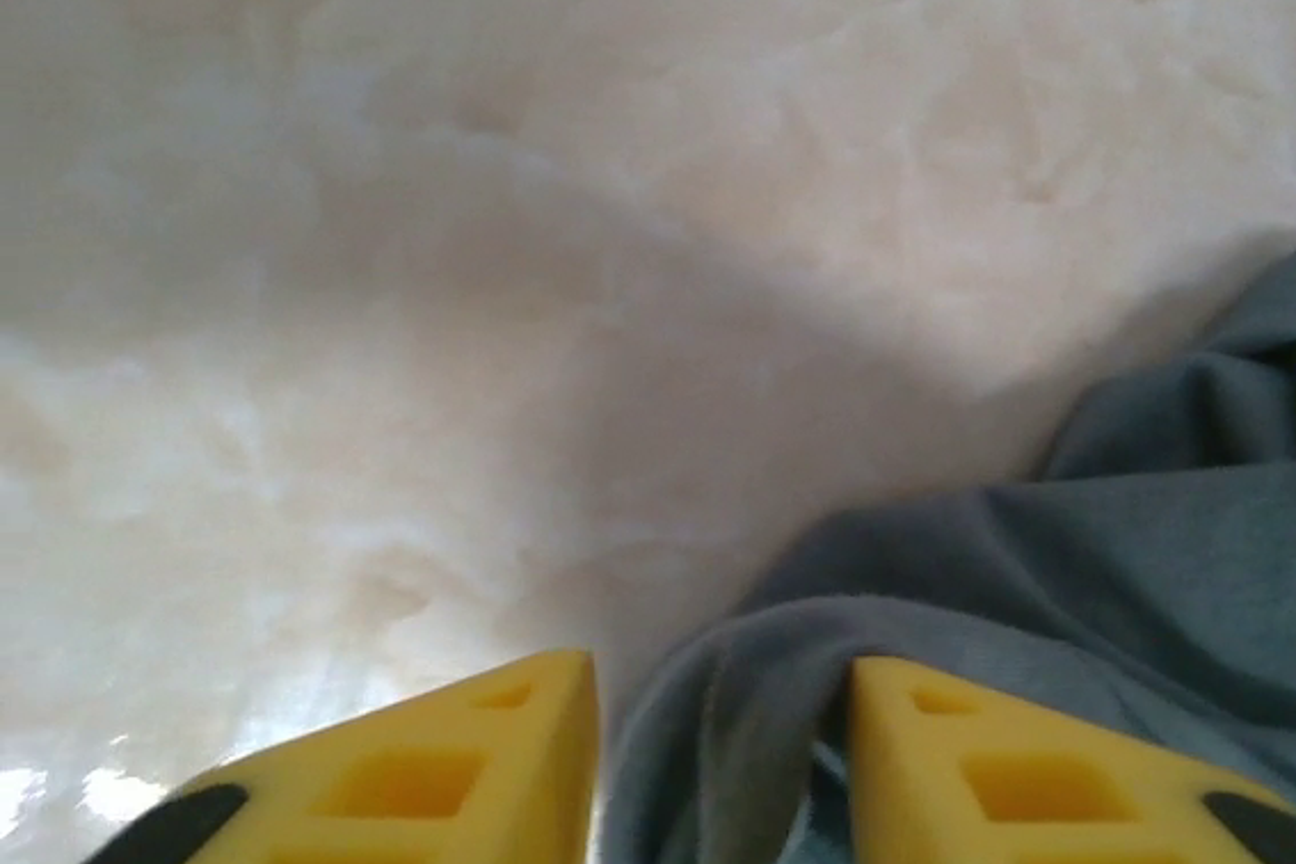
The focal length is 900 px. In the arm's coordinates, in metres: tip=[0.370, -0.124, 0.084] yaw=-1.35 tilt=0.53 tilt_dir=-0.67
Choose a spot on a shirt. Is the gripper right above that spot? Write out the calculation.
Shirt: pixel (1144, 570)
Where the gripper would land: (558, 523)
Offset right in the image ≈ 0.096 m
Offset up in the image ≈ -0.009 m
Image right, in the arm's axes = (cos(yaw), sin(yaw)) = (cos(-1.35), sin(-1.35)) = (0.219, -0.976)
Image up, in the arm's axes = (-sin(yaw), cos(yaw)) = (0.976, 0.219)
Move = offset right × image right + offset up × image up = 0.096 × (0.219, -0.976) + (-0.009) × (0.976, 0.219) = (0.012, -0.096) m
Target = tip + move = (0.370, -0.124) + (0.012, -0.096) = (0.382, -0.220) m
Length of the move = √(0.012² + (-0.096)²) = 0.097 m
Lined up (within 0.02 m)? 0.097 ≥ 0.02, so no
